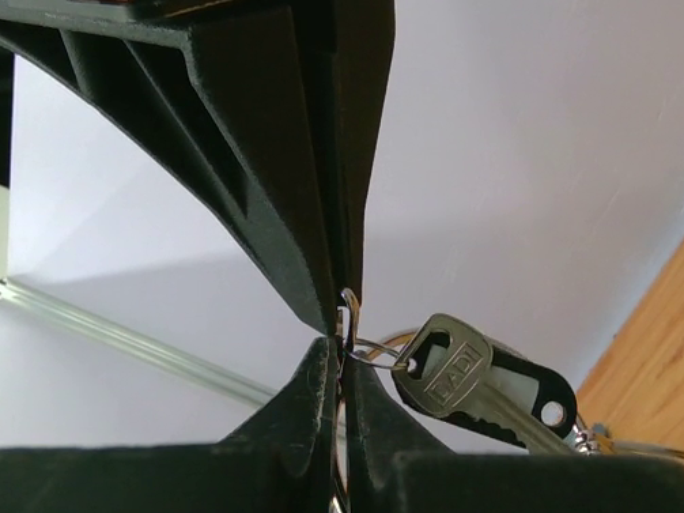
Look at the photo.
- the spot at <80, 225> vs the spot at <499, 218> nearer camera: spot at <499, 218>
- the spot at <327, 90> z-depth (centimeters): 11.0
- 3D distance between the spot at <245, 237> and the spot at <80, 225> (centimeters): 81.5
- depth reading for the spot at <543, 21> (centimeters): 61.4
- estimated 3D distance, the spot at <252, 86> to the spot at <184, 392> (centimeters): 85.7
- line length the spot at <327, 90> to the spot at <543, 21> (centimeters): 60.3
